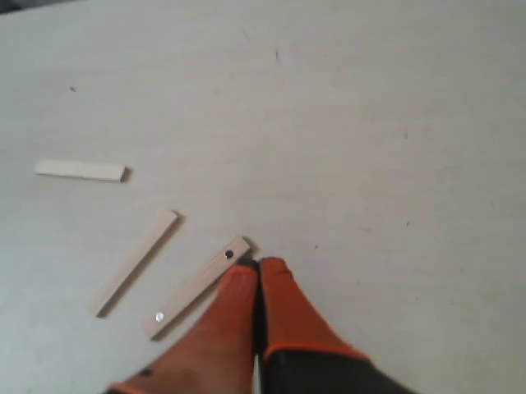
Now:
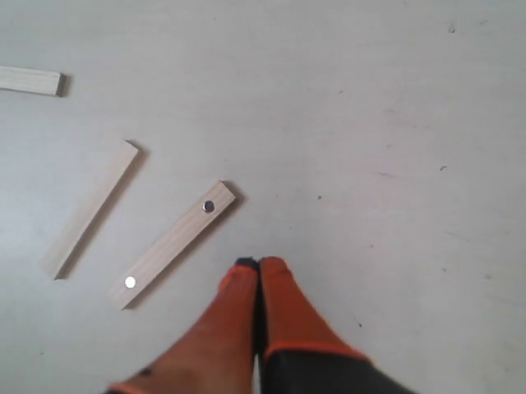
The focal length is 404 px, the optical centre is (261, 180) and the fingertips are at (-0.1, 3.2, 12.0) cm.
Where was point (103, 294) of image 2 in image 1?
[135, 329]
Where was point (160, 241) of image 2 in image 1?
[188, 282]
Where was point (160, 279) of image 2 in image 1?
[184, 315]
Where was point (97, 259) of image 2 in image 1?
[134, 300]
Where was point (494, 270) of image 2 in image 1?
[456, 297]
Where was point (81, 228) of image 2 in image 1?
[125, 274]
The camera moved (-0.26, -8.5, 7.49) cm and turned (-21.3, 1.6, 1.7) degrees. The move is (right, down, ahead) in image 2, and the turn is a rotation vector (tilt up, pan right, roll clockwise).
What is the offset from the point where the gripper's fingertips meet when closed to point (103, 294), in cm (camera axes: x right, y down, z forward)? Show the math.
Same point in image 1: (135, 329)
Lens distortion: small
Corrected for the turn = (135, 329) rotated by (21.3, -1.6, -1.7) degrees = (133, 177)
Parallax in y = 177 - 294 = -117 px
Pixels from centre = 177 - 180 = -3 px
Depth = (focal length * move down - pixels from centre * move ahead) / parallax = (404 * (-8.5) - (-3) * 7.49) / (-117) = (-3434 - (-22.47)) / (-117) = -3411.53 / (-117) = 29.2 cm
Right of the camera = (x - centre x) * depth / focal length = (103 - 261) * 29.2 / 404 = -11.4 cm
Down from the camera = (y - centre y) * depth / focal length = (294 - 180) * 29.2 / 404 = 8.2 cm
Offset = (right, down, depth) - fingertips = (-11.4, 8.2, 29.2) - (-0.1, 3.2, 12.0) = (-11.3, 5.0, 17.2) cm
Is that point where the fingertips would close? no
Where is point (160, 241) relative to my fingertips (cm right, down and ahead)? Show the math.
Same point in image 1: (188, 282)
Lens distortion: small
Corrected for the turn = (188, 282) rotated by (21.3, -1.6, -1.7) degrees = (179, 132)
Parallax in y = 132 - 241 = -109 px
Pixels from centre = 132 - 180 = -48 px
Depth = (focal length * move down - pixels from centre * move ahead) / parallax = (404 * (-8.5) - (-48) * 7.49) / (-109) = (-3434 - (-359.52)) / (-109) = -3074.48 / (-109) = 28.2 cm
Right of the camera = (x - centre x) * depth / focal length = (160 - 261) * 28.2 / 404 = -7.0 cm
Down from the camera = (y - centre y) * depth / focal length = (241 - 180) * 28.2 / 404 = 4.3 cm
Offset = (right, down, depth) - fingertips = (-7.0, 4.3, 28.2) - (-0.1, 3.2, 12.0) = (-6.9, 1.1, 16.2) cm
Is that point where the fingertips would close? no
